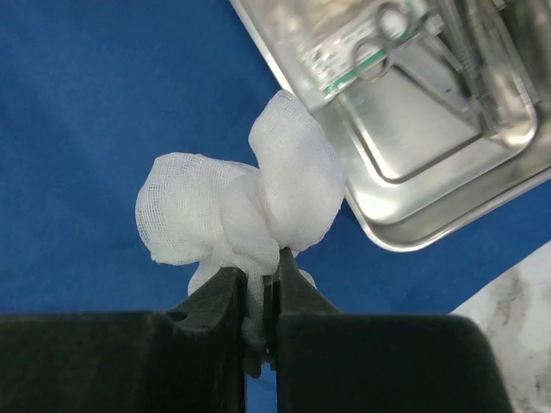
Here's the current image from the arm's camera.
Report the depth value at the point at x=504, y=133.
Approx. 0.243 meters.
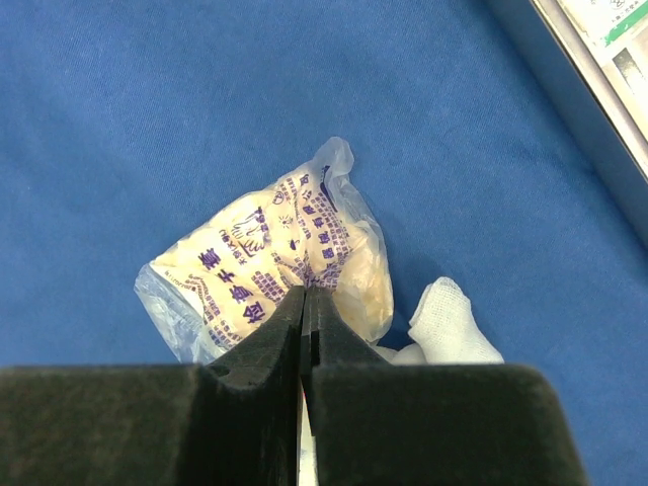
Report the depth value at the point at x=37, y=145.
Approx. 0.173 meters.
